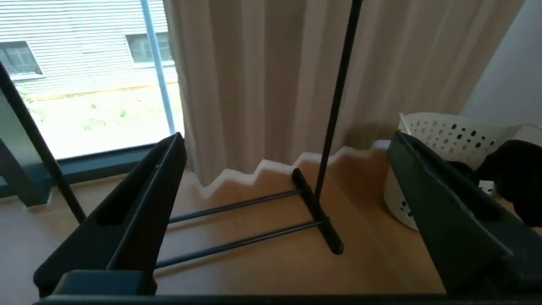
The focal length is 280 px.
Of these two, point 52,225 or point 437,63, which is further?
point 437,63

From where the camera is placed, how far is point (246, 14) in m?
0.81

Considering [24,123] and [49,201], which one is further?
[49,201]

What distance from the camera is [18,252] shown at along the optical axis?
35.95 inches

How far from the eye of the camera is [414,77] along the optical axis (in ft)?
3.89

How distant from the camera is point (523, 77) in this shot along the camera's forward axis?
1.17 metres

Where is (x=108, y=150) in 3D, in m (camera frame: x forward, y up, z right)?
(1.201, 0.003, -0.704)

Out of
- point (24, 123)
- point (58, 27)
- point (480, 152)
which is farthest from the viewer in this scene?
point (480, 152)

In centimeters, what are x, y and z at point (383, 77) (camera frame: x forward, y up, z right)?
(111.3, 29.6, 45.5)

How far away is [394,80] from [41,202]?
1.48 m

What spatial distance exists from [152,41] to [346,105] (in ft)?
2.59

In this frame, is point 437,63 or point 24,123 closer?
point 24,123

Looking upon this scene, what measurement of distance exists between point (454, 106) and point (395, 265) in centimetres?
94.3

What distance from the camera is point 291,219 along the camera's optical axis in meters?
1.05

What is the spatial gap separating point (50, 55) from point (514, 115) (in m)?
1.87

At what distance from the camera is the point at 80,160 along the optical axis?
1.16 m

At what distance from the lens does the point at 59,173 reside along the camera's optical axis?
665mm

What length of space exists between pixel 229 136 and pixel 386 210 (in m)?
0.69

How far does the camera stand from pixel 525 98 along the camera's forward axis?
1.18m

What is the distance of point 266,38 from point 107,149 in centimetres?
83.5

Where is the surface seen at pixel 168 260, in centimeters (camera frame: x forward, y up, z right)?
(89.2, -35.5, -32.8)

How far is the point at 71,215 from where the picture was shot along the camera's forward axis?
40.52 inches

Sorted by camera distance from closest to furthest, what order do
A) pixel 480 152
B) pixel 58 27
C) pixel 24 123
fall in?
pixel 24 123
pixel 58 27
pixel 480 152
